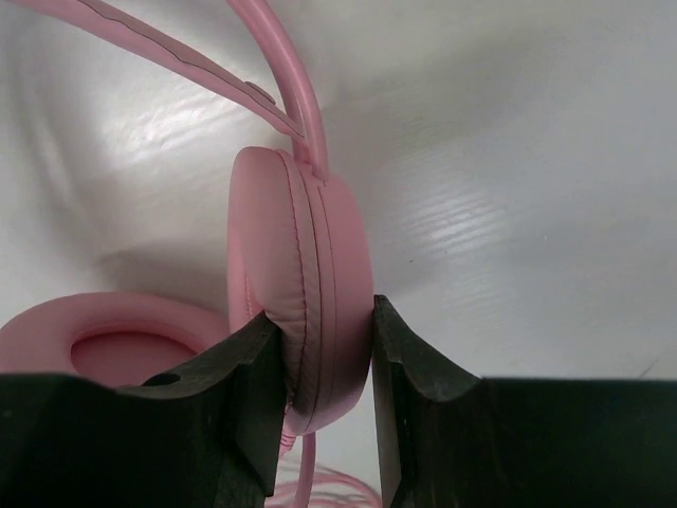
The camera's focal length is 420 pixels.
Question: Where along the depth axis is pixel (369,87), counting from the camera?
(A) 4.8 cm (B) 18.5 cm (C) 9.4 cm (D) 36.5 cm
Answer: (B)

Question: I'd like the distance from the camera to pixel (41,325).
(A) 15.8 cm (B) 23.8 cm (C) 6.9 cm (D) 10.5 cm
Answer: (A)

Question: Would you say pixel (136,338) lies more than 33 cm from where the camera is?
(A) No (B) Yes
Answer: (A)

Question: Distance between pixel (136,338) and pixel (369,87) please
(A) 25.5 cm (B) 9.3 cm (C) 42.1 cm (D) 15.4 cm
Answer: (D)

